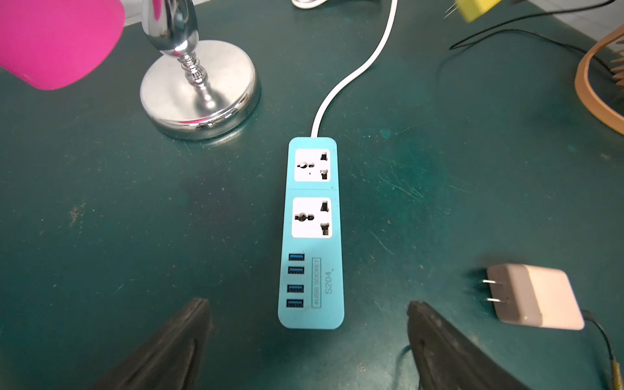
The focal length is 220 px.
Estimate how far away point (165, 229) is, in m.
0.212
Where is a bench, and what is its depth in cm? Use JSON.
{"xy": [101, 219], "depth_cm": 21.7}
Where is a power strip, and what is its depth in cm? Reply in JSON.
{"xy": [312, 233], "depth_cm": 17.9}
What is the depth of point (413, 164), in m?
0.238
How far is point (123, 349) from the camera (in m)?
0.172
